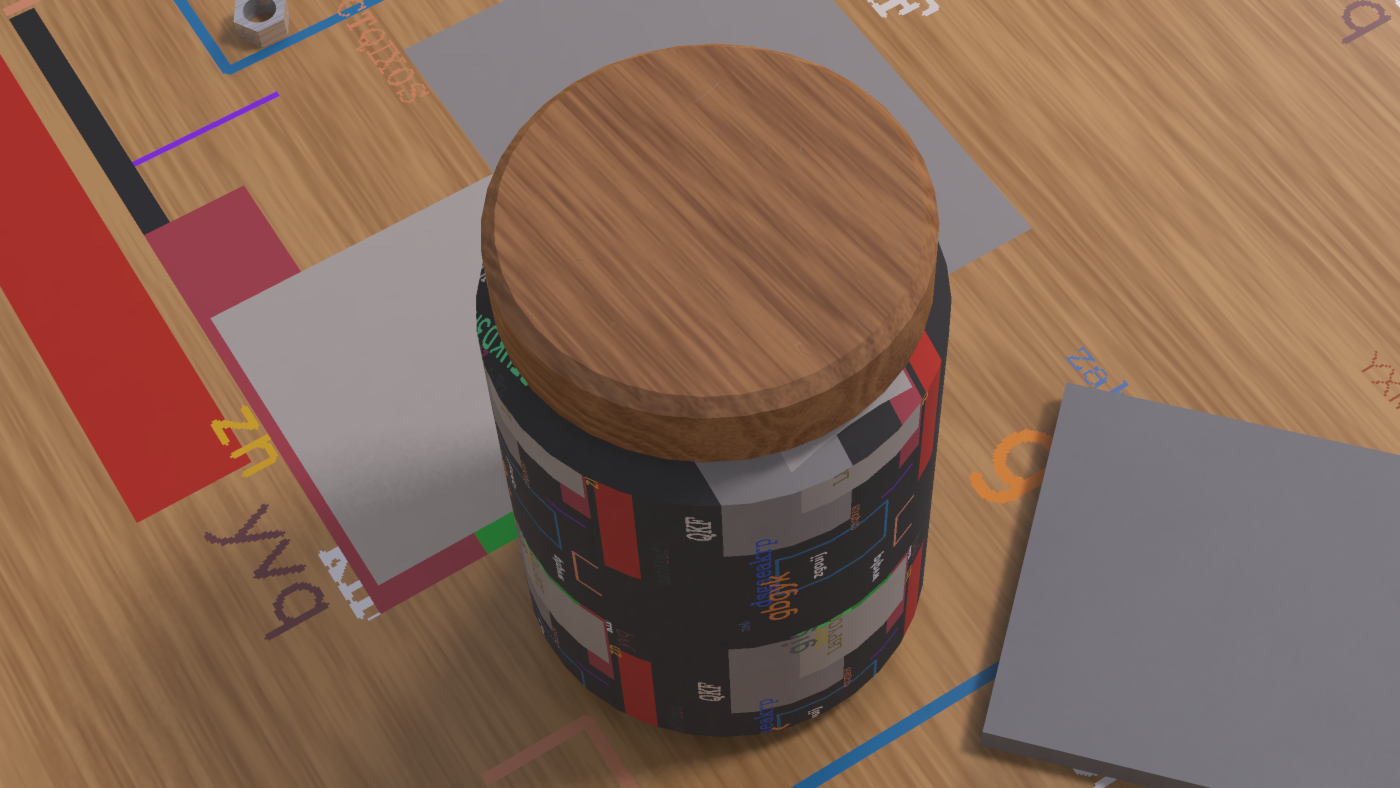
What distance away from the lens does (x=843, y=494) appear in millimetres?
325

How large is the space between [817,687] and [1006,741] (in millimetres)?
33

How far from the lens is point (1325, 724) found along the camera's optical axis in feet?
1.246

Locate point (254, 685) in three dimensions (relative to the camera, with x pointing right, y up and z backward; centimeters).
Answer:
(-7.3, -4.8, -39.5)

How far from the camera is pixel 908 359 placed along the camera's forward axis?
31.9 cm

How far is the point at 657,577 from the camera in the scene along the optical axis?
0.337m

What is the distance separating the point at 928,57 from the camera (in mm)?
459

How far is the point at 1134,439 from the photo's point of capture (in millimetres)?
408

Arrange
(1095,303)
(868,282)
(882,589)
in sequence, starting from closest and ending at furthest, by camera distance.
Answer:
(868,282) < (882,589) < (1095,303)

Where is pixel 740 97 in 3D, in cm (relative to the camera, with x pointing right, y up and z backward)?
(0.5, 4.0, -32.7)

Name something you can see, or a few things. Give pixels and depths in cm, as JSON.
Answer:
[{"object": "nut", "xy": [261, 29], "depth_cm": 46.1}]

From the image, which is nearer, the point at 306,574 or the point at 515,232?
the point at 515,232

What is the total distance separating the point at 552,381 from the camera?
31.0 centimetres

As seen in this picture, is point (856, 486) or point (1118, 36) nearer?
point (856, 486)

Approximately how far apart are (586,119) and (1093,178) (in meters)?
0.147

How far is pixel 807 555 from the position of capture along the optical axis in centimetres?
33.4

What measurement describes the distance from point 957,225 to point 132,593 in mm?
159

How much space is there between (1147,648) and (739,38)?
0.147 metres
